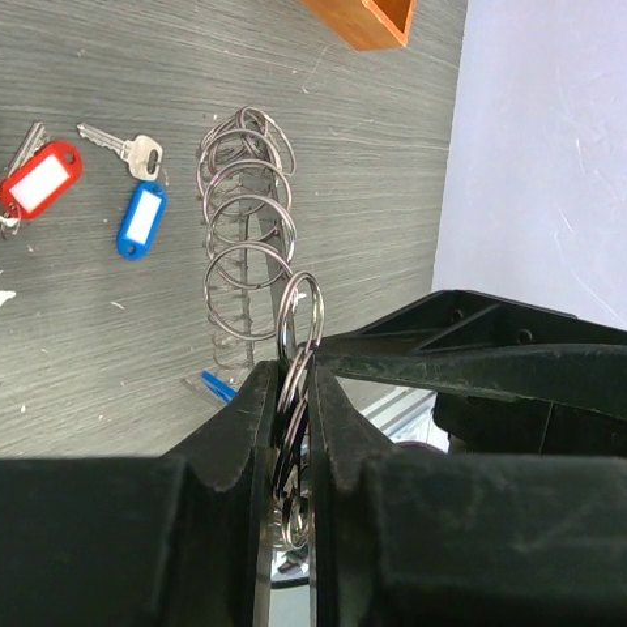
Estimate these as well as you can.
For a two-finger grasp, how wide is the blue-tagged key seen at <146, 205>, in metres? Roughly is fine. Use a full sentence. From the image, the width of the blue-tagged key seen at <146, 205> is estimated at 0.02 metres.
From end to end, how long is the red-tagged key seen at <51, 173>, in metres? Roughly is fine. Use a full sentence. In real life, the red-tagged key seen at <51, 173> is about 0.05 metres long.
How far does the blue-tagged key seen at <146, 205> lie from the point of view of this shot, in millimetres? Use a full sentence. The depth of the blue-tagged key seen at <146, 205> is 302 millimetres.
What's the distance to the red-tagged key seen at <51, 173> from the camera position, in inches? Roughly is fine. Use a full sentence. The red-tagged key seen at <51, 173> lies at roughly 10 inches from the camera.
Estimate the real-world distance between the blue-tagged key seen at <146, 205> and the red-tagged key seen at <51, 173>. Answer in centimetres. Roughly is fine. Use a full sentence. As the crow flies, the blue-tagged key seen at <146, 205> to the red-tagged key seen at <51, 173> is 6 centimetres.
